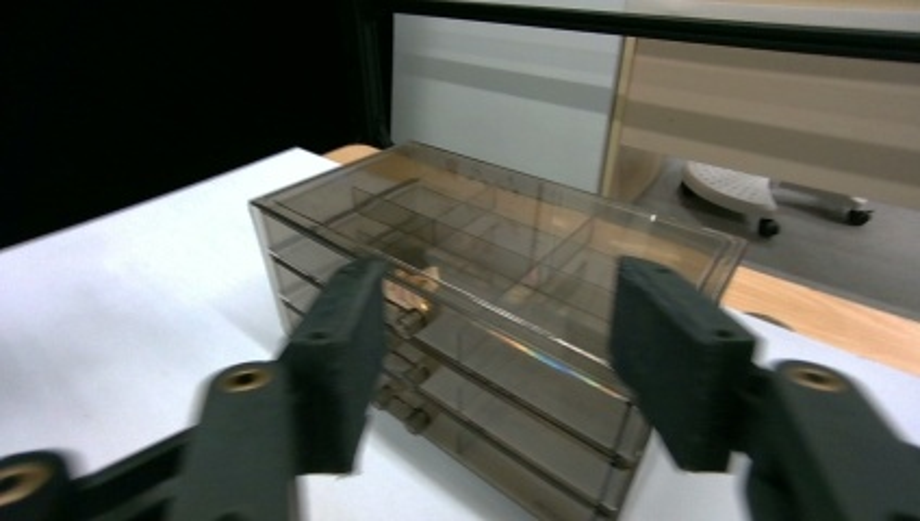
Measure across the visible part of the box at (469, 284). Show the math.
True size ≈ 16.3 cm
Edge pixels: (404, 423), (522, 174)
Size in pixels = √((522 - 404)² + (423 - 174)²) = 276 px
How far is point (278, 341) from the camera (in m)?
0.322
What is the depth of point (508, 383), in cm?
19.1
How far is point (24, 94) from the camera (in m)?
0.823
